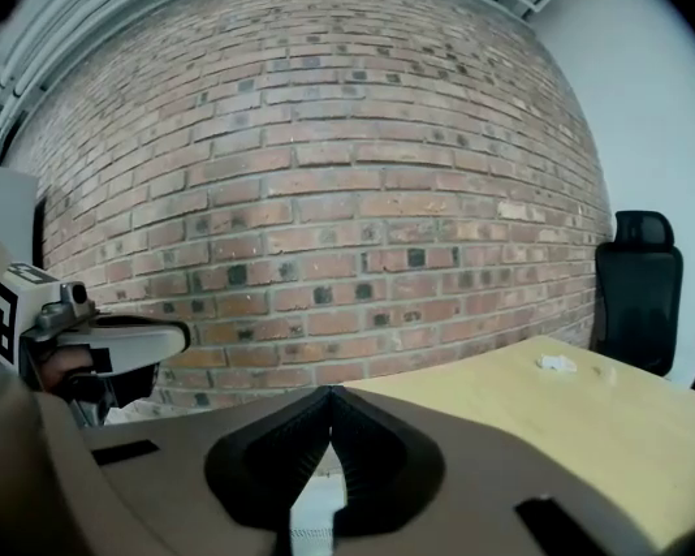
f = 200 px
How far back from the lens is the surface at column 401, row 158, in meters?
Roughly 0.393 meters.
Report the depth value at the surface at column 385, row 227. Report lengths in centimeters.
Roughly 40.1 centimeters.
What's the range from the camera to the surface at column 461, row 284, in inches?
Roughly 17.0 inches.
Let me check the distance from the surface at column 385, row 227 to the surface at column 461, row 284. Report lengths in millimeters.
Roughly 225 millimeters.
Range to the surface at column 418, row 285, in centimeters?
Roughly 41.7 centimeters.
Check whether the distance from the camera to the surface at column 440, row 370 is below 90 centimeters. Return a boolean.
True
